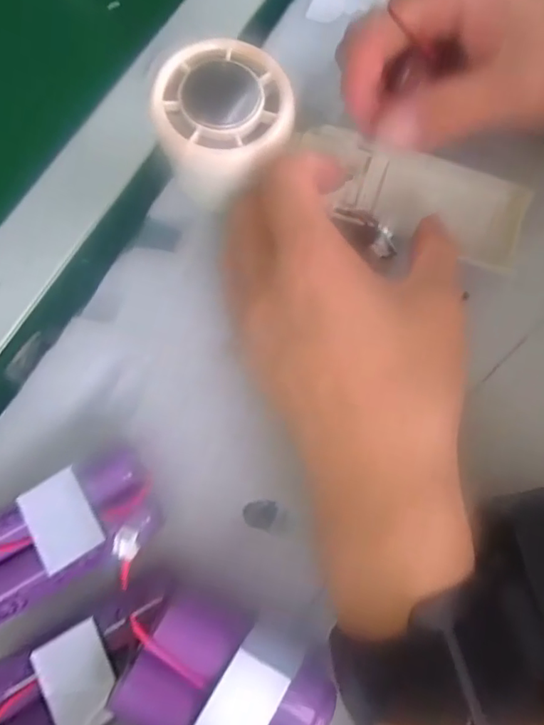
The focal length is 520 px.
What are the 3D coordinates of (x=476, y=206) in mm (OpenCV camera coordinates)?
(94, -72, 222)

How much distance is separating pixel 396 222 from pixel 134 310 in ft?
0.405

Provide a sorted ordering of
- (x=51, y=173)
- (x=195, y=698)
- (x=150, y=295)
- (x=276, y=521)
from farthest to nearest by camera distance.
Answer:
(x=51, y=173)
(x=150, y=295)
(x=276, y=521)
(x=195, y=698)

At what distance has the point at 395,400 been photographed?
15.9cm

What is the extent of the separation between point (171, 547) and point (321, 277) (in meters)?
0.121

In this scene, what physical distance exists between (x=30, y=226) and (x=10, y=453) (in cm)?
11.1

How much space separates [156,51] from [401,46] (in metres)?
0.158

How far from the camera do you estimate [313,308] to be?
0.545 feet

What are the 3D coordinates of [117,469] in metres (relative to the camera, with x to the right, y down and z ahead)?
(-0.058, 0.039, 0.222)

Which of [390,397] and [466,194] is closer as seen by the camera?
[390,397]

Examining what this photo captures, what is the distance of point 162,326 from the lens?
0.789 feet

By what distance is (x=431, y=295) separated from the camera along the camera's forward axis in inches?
6.99

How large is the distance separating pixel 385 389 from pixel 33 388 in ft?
0.518

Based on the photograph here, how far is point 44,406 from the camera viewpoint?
0.236 m

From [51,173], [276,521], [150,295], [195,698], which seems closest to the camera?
[195,698]

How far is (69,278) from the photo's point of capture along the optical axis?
10.38 inches

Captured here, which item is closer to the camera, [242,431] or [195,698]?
[195,698]

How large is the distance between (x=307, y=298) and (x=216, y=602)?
11.1 cm

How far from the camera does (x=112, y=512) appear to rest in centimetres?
21.3

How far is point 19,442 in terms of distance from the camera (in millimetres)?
232

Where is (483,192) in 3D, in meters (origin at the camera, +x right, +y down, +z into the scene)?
(0.098, -0.078, 0.222)

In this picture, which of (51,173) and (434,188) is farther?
(51,173)

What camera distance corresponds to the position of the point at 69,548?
0.206 m
